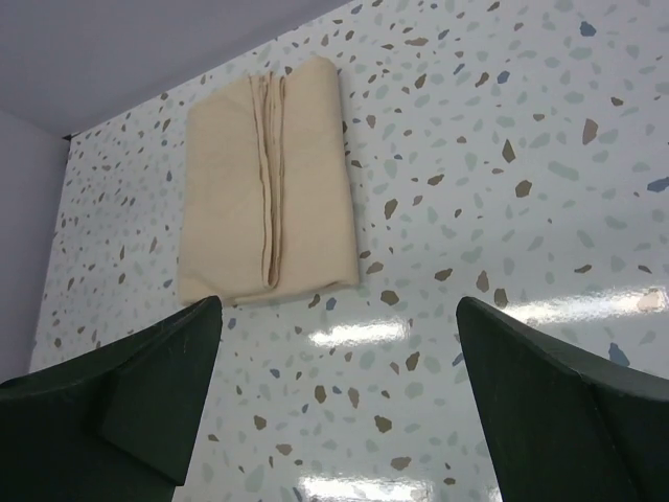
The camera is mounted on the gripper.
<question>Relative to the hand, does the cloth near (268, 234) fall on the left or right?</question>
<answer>left</answer>
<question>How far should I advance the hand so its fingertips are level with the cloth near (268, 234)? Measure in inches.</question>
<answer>10.0</answer>
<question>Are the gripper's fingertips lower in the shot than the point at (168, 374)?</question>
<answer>no</answer>
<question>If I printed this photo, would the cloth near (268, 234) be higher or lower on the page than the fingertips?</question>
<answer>higher</answer>
